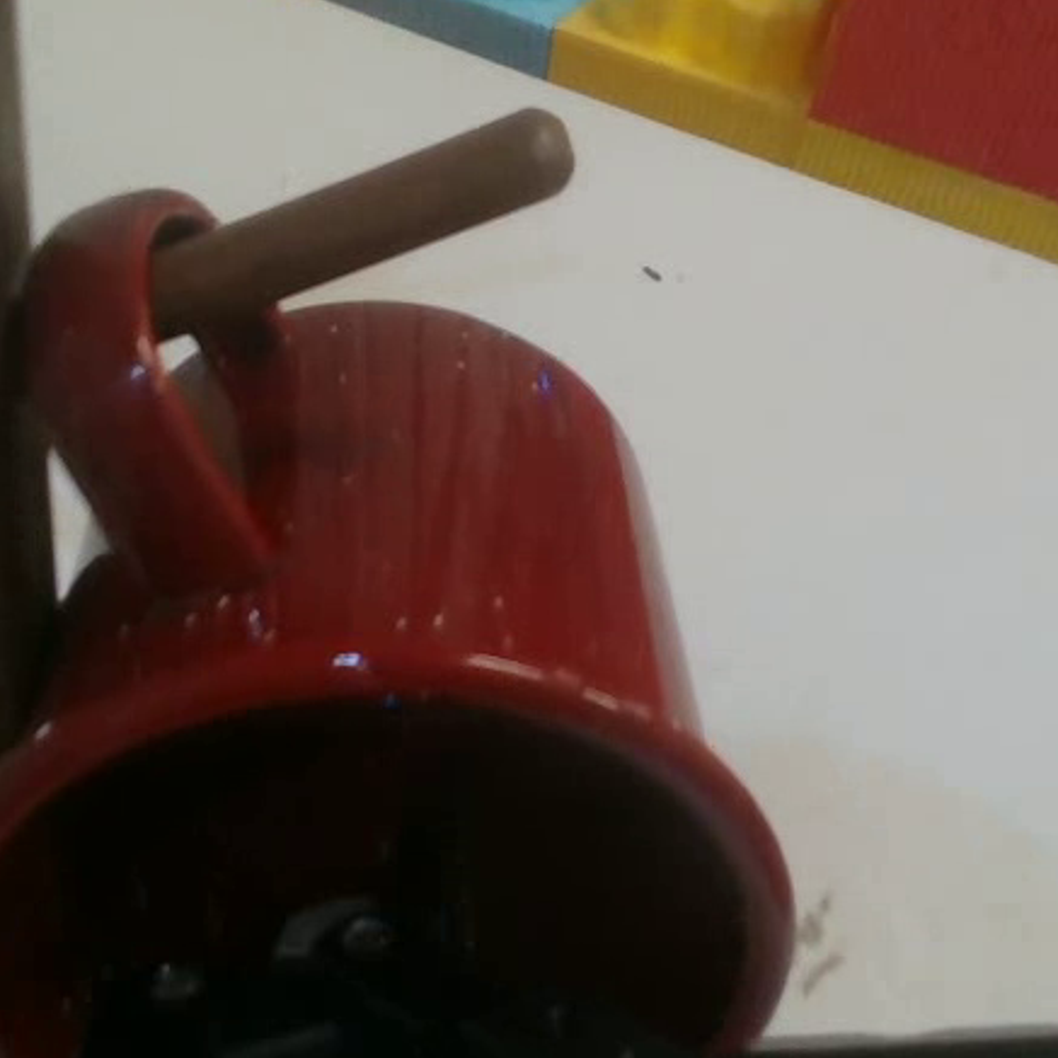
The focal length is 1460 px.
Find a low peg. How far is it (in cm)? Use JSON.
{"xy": [359, 216], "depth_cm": 15.8}
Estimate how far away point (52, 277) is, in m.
0.156
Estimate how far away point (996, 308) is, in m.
0.485
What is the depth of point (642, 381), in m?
0.424
